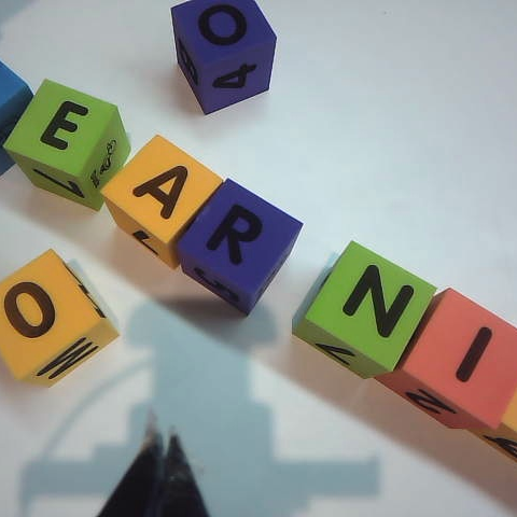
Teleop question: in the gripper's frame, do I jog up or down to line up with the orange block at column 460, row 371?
down
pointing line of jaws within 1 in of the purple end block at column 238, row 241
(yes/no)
No
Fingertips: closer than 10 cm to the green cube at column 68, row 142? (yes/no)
No
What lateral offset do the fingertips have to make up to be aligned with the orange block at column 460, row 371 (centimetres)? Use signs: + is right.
13.0
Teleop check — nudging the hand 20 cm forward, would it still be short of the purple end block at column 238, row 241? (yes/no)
No
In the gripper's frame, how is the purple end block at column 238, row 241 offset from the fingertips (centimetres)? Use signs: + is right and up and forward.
(2.1, -5.0, 16.9)
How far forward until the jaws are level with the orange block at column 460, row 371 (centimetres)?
11.8
